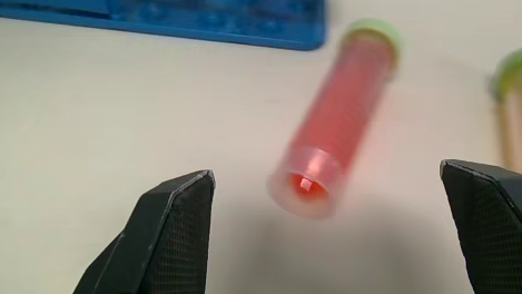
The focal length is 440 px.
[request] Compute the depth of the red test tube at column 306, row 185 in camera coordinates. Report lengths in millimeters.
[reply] In camera coordinates, the red test tube at column 306, row 185 has a depth of 181 mm.
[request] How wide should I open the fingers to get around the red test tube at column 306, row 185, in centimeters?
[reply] A grasp on the red test tube at column 306, row 185 requires a jaw opening of about 2.6 cm.
